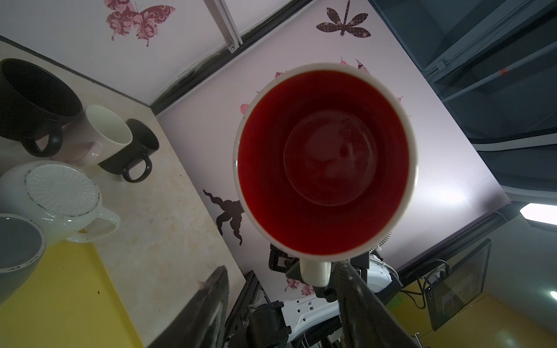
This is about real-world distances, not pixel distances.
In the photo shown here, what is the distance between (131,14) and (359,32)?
0.768 m

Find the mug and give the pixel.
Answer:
(325, 159)

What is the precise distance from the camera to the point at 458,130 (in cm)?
72.3

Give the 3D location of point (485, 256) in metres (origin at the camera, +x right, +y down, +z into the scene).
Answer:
(0.608, 0.255, 0.580)

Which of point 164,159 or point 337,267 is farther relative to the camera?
point 164,159

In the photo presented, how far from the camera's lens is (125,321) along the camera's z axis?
0.298 m

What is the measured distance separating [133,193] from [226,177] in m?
0.354

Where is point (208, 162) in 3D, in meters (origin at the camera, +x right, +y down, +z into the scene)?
(-0.303, -0.012, 0.797)

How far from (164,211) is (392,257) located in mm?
779

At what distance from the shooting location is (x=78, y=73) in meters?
0.531

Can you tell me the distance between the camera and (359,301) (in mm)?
70

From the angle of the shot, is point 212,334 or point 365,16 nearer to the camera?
point 212,334

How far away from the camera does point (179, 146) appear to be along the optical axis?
81.0cm

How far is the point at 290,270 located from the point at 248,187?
0.119 meters

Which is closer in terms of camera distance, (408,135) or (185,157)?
(408,135)

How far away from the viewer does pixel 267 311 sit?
42.1 cm

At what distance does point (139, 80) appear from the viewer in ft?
2.228

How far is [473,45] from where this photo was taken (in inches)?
78.95
